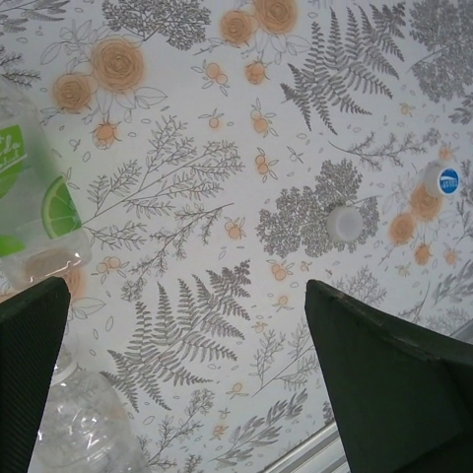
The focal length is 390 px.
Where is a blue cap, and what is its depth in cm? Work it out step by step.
Location: (447, 179)
Opposite edges: (424, 172), (457, 189)
Apparent size = sqrt((457 - 424)**2 + (189 - 172)**2) = 37 px
Physical size ~ 3.5 cm
Distance = focal length * physical size / apparent size = 390 * 3.5 / 37 = 36.9 cm
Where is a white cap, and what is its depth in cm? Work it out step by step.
Location: (344, 223)
Opposite edges: (326, 224), (363, 224)
Apparent size = 363 - 326 = 37 px
Physical size ~ 3.4 cm
Distance = focal length * physical size / apparent size = 390 * 3.4 / 37 = 35.8 cm
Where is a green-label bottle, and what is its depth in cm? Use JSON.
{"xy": [19, 187], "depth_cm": 23.1}
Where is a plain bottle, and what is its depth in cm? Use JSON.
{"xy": [82, 424], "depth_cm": 31.2}
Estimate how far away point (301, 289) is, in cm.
35.7
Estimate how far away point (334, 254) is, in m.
0.36
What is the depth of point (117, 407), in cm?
31.9
